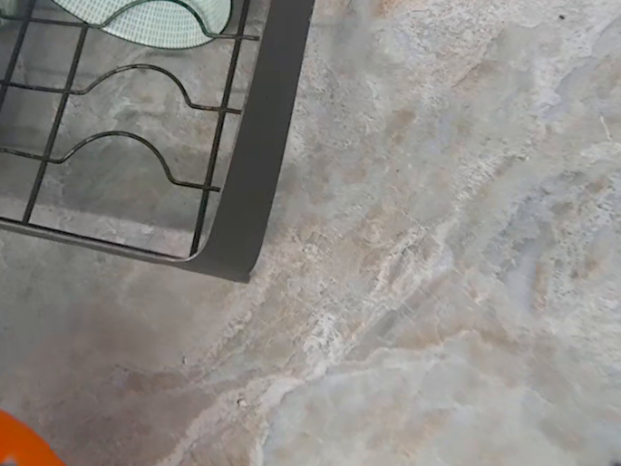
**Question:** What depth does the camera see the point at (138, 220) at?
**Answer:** 0.311 meters

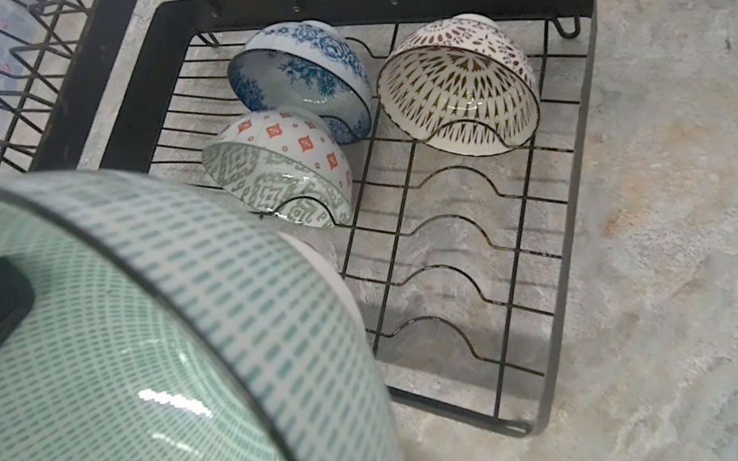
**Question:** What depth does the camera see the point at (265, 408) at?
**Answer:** 0.063 meters

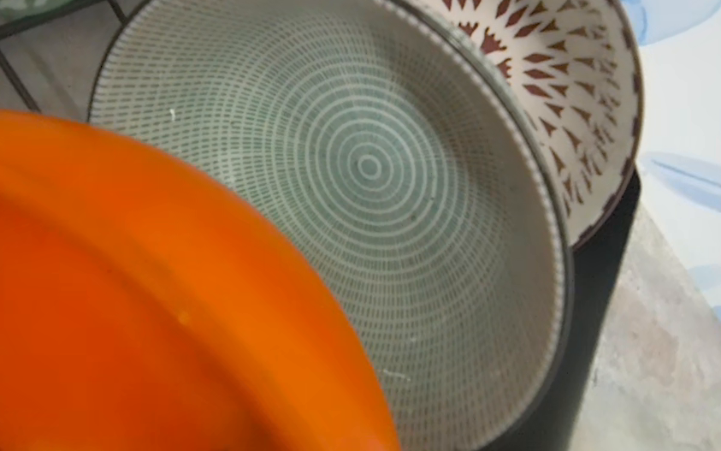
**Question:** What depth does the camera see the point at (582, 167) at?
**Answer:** 0.179 meters

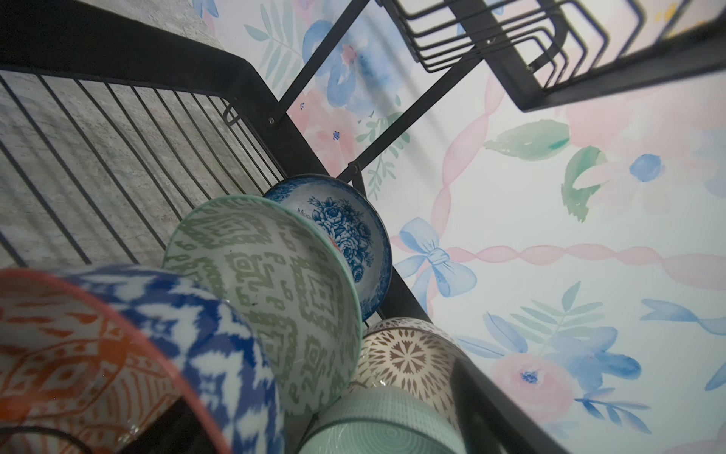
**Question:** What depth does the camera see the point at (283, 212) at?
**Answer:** 0.123 meters

